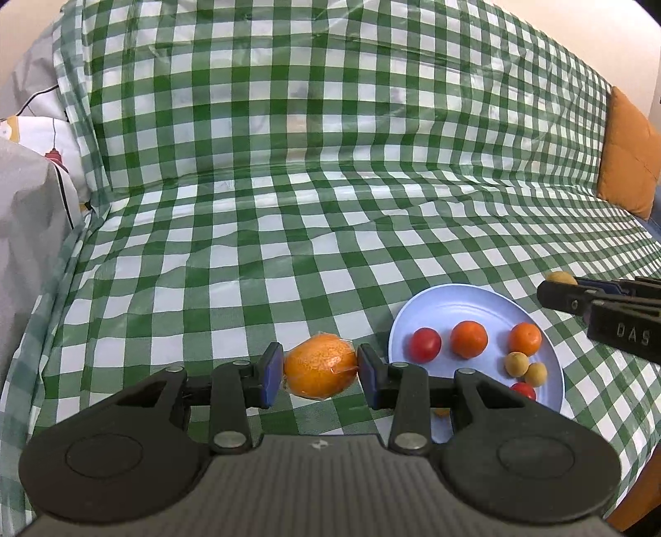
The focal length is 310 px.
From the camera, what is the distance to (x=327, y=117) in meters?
0.476

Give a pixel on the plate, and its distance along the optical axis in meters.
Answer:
[446, 304], 0.321 meters

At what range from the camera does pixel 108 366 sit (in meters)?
0.229

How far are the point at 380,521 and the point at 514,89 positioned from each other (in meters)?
0.792

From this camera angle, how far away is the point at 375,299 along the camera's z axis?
33.2cm

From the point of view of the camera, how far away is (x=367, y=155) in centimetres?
53.5

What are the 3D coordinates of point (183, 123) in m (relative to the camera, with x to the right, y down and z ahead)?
(-0.220, -0.240, 0.408)

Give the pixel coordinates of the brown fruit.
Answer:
(560,278)

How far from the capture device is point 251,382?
0.097 metres

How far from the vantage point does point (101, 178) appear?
0.359 meters

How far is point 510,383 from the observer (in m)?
0.258

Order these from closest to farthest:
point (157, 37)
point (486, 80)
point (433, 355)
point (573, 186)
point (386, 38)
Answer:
1. point (433, 355)
2. point (157, 37)
3. point (386, 38)
4. point (486, 80)
5. point (573, 186)

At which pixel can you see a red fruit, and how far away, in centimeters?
(426, 345), 26.4 centimeters

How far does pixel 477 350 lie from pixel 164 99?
535 mm

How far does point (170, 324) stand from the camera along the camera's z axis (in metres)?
0.276

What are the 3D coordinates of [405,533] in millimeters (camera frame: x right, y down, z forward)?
(13, 41, 35)

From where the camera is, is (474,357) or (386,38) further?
(386,38)

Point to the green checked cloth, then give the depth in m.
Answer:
(248, 269), 0.342 m

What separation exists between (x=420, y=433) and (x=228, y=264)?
0.314 meters

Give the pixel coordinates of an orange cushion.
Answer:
(630, 153)

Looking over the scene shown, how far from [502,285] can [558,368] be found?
0.153m

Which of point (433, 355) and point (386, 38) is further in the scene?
point (386, 38)
